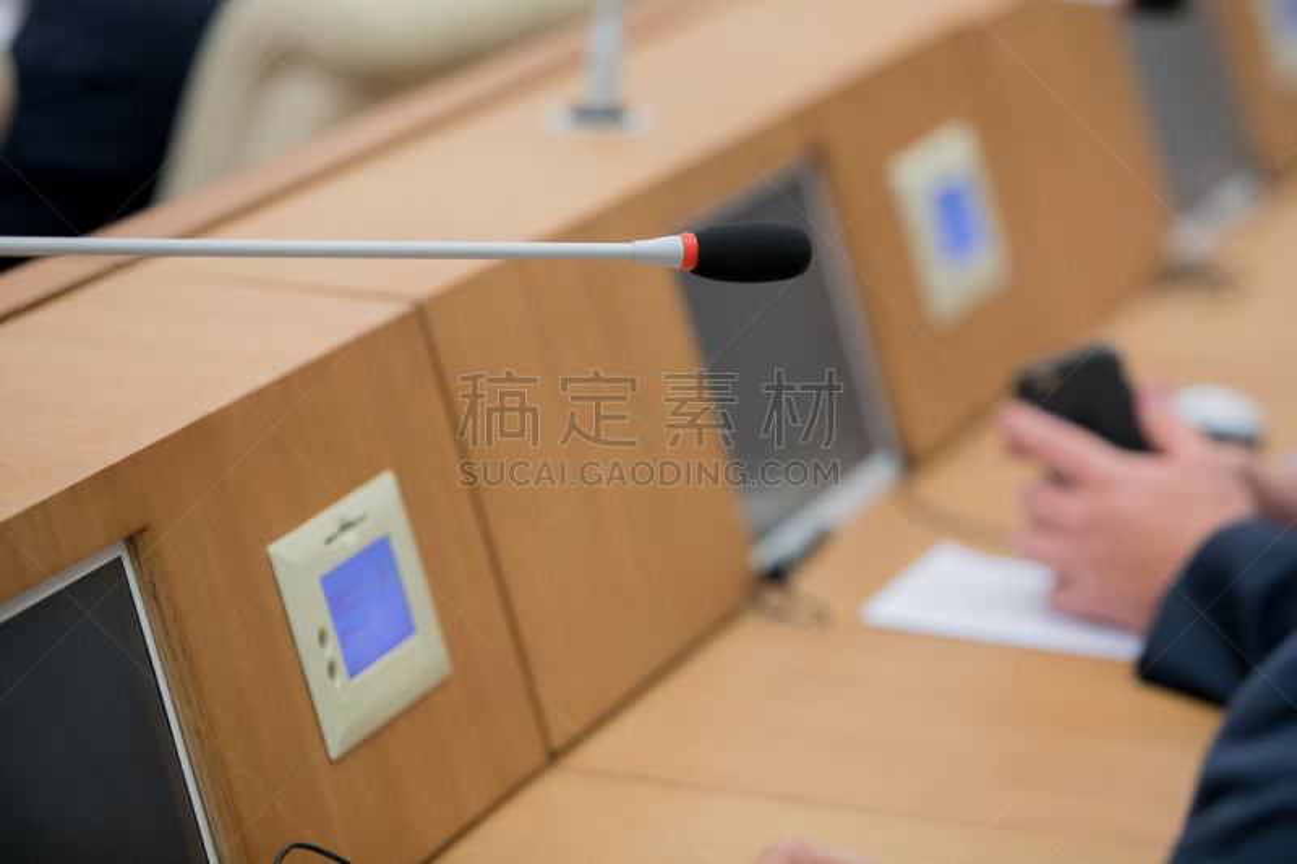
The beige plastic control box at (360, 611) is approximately 0.3 feet in width.
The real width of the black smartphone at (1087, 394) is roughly 0.2 feet.
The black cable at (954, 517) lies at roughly 5.2 feet from the camera.
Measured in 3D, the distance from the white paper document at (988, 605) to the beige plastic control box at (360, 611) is 1.7 feet.
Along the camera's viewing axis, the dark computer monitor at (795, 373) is 5.1 feet out.
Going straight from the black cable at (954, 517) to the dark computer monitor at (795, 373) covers 0.6 feet.
